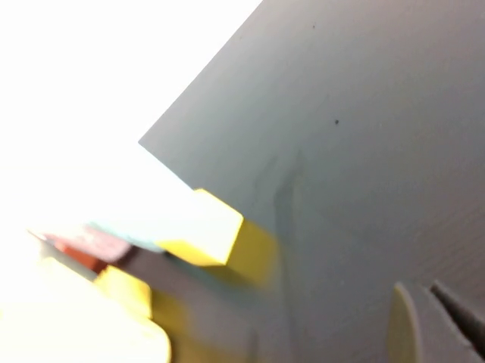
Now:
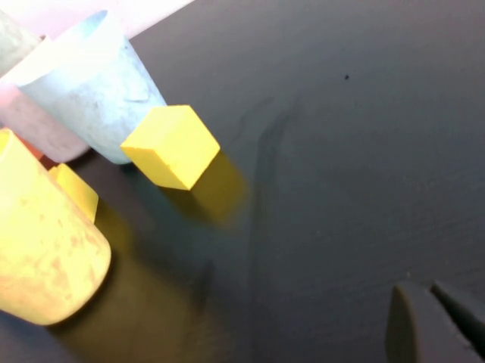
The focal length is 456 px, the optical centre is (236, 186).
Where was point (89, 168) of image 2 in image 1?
[136, 261]
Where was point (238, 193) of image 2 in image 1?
[267, 257]
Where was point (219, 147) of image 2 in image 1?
[242, 217]
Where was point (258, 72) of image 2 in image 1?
[259, 134]
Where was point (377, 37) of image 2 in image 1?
[353, 75]
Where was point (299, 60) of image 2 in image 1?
[292, 114]
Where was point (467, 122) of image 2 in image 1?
[451, 141]
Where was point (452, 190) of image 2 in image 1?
[453, 213]
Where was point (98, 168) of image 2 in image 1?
[145, 259]
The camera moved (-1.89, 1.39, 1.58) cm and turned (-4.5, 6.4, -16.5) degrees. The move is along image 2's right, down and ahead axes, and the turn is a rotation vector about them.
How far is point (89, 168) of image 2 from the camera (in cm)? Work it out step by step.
Match in image 1: (136, 261)
Lens distortion: small
Corrected for the turn = (136, 261) rotated by (4.5, -6.4, 16.5) degrees = (70, 187)
Shift in x = 70 - 89 = -19 px
Pixels from centre = 70 - 236 = -166 px
Depth = (focal length * move right - pixels from centre * move ahead) / shift = (456 * (-1.89) - (-166) * 1.58) / (-19) = (-861.84 - (-262.28)) / (-19) = -599.56 / (-19) = 31.6 cm
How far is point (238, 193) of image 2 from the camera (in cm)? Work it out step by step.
Match in image 1: (267, 257)
Lens distortion: small
Corrected for the turn = (267, 257) rotated by (4.5, -6.4, 16.5) degrees = (200, 220)
Shift in x = 200 - 238 = -38 px
Pixels from centre = 200 - 236 = -36 px
Depth = (focal length * move right - pixels from centre * move ahead) / shift = (456 * (-1.89) - (-36) * 1.58) / (-38) = (-861.84 - (-56.88)) / (-38) = -804.96 / (-38) = 21.2 cm
